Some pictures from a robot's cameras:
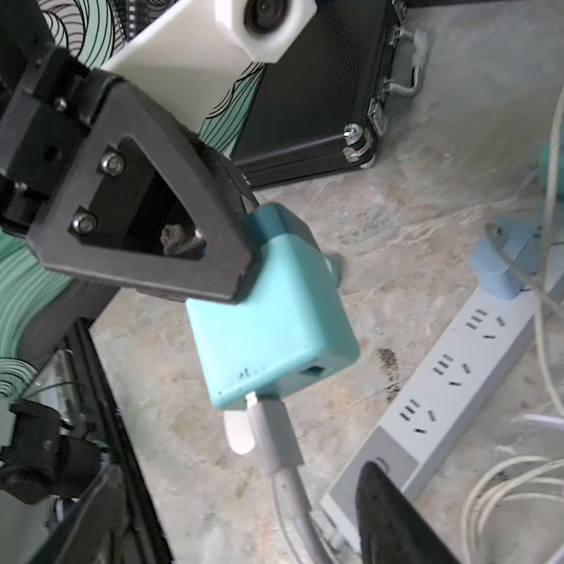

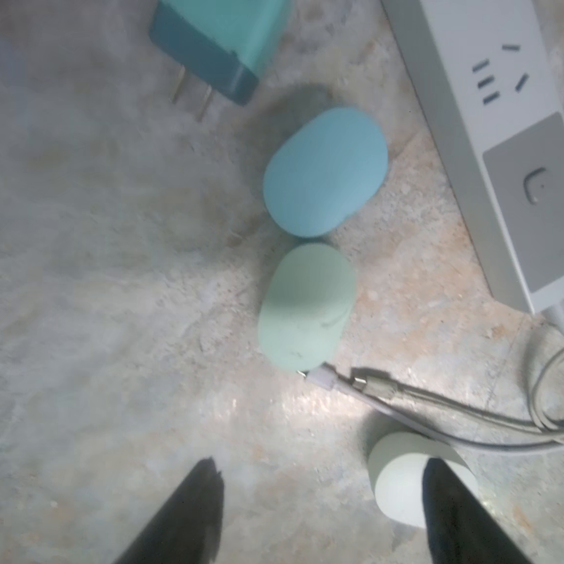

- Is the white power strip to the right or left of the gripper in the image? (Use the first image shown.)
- right
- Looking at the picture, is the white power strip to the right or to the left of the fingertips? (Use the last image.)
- right
